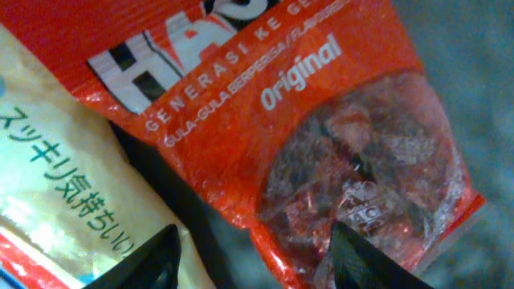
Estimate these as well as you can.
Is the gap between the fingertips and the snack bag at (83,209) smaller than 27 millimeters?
No

